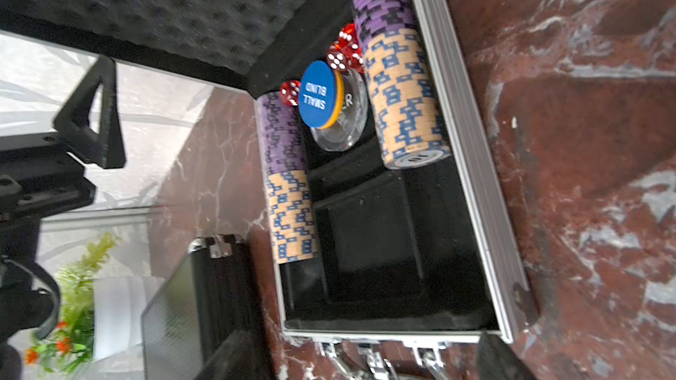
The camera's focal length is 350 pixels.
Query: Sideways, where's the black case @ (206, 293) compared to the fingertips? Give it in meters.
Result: 0.163 m left.
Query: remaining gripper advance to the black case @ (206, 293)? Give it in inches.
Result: That'd be 8.0 in.
